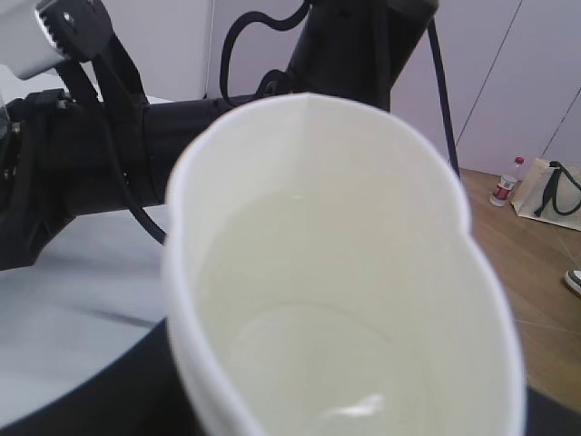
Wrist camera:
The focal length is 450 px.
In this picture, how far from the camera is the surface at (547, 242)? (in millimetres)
about 1870 millimetres
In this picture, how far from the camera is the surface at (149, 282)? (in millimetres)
about 265 millimetres
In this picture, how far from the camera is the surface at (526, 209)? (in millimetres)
about 2001 millimetres
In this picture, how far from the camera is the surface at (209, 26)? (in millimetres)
about 1766 millimetres
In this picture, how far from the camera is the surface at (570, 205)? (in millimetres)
about 1980 millimetres
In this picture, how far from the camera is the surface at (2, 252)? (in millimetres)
about 217 millimetres
